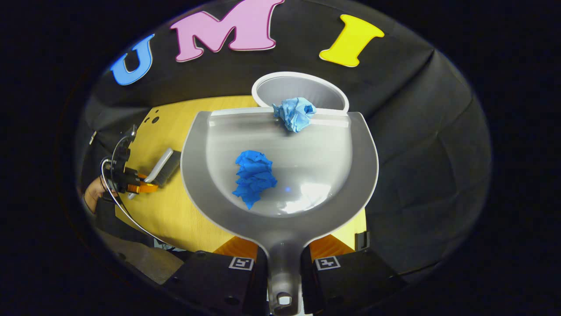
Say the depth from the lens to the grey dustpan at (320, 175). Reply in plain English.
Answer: In camera coordinates, the grey dustpan at (320, 175) has a depth of 147 mm.
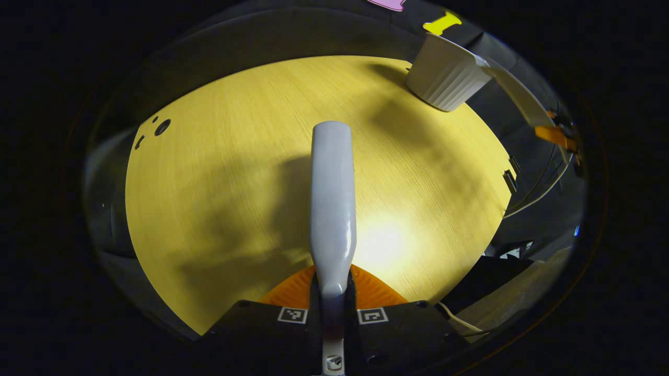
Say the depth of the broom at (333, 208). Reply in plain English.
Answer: In camera coordinates, the broom at (333, 208) has a depth of 105 mm.
